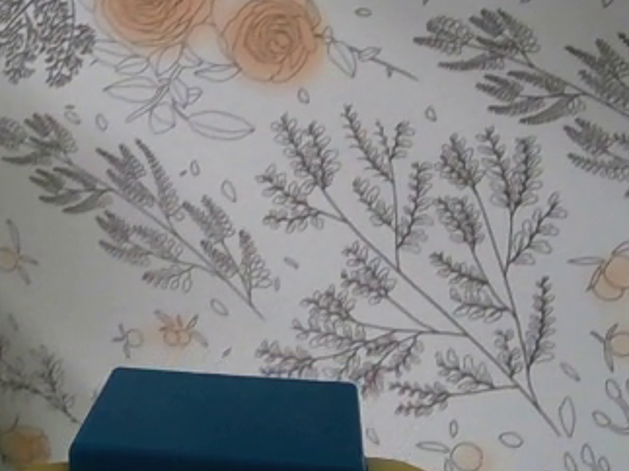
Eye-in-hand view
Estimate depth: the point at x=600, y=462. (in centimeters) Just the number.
23.2
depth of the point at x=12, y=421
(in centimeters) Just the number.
25.2
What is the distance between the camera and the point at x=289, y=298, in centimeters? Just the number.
23.8
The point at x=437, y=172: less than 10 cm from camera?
No.
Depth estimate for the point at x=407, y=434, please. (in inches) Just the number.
9.4
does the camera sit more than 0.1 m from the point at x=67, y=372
Yes.
